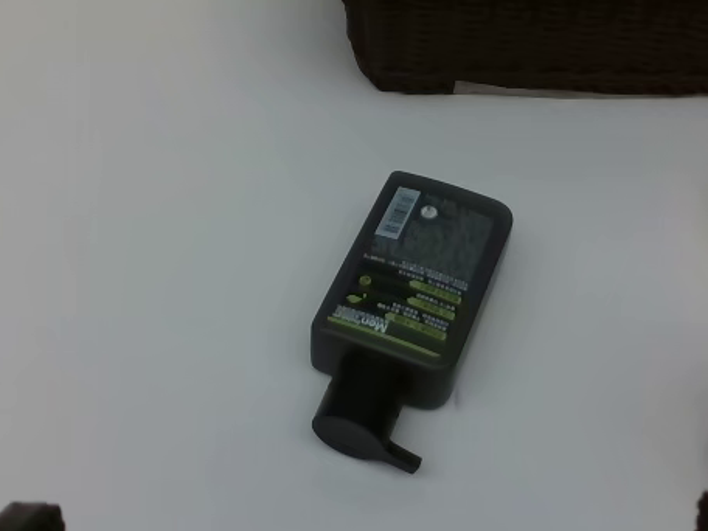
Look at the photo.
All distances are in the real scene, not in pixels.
I'm wondering how far pixel <317, 17> is from pixel <22, 269>. No need to be exact.

about 24 centimetres

I'm wondering how far pixel <95, 174> is from pixel <179, 65>. No need to be exact.

about 9 centimetres

I'm wondering how far pixel <533, 112> is from pixel <123, 489>. No need to be exact.

about 30 centimetres

